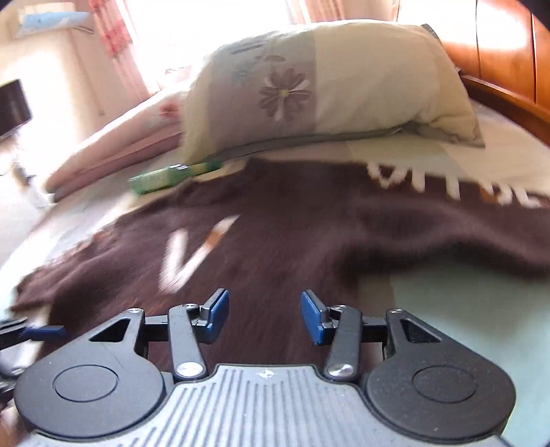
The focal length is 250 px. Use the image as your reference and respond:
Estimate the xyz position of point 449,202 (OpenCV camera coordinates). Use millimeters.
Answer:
(203, -37, 229)

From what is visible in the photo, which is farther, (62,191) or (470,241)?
(62,191)

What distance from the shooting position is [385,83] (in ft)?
1.216

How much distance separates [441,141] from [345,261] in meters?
0.347

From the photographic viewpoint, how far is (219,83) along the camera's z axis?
484 millimetres

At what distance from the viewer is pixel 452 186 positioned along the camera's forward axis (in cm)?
24.7

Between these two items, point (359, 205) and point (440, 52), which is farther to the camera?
point (440, 52)

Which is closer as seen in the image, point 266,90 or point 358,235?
point 358,235

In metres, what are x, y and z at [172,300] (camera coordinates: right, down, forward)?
(-0.098, 0.067, 0.254)

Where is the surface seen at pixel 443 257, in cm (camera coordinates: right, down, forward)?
(16.3, 1.9, 19.4)

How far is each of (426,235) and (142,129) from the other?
2.961ft

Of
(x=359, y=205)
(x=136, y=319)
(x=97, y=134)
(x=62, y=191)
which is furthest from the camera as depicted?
(x=62, y=191)

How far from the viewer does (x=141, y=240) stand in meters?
0.380

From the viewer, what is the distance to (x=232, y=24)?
181.3 centimetres

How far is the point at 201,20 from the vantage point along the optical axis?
5.858ft

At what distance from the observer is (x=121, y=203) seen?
1.933ft

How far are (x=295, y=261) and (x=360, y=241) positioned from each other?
6.4 cm

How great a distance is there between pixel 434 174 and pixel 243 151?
394 millimetres

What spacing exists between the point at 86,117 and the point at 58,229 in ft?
6.447

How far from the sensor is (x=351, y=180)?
30.6 centimetres

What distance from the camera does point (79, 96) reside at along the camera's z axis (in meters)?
1.755

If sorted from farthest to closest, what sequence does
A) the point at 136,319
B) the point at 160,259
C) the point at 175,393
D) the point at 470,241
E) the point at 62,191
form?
the point at 62,191 → the point at 160,259 → the point at 470,241 → the point at 136,319 → the point at 175,393

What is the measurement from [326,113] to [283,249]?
1.038 ft
